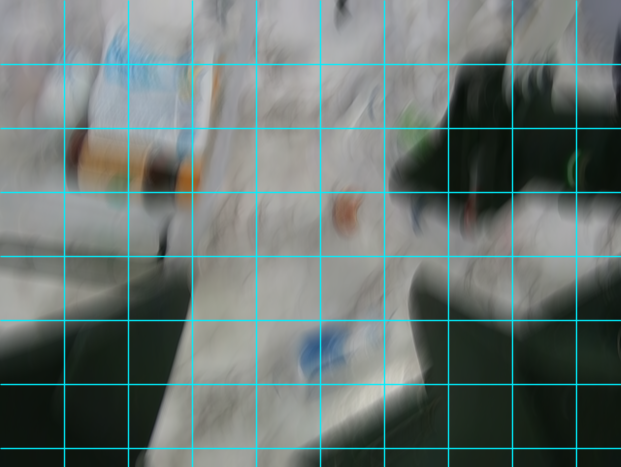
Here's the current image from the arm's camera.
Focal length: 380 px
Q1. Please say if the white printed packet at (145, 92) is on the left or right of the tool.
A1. For the white printed packet at (145, 92), it's left.

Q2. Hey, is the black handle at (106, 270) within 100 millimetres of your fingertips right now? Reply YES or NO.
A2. NO

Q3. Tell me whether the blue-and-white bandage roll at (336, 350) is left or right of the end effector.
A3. Right, I think.

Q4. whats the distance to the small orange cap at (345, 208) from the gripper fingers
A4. About 245 millimetres from the small orange cap at (345, 208).

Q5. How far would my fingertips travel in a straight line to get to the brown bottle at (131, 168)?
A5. It measures 217 millimetres.

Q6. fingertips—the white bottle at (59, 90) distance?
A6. The gap is 267 millimetres.

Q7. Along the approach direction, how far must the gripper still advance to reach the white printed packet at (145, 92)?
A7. 207 millimetres more.

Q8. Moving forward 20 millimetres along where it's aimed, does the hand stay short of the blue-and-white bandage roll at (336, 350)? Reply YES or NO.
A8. YES

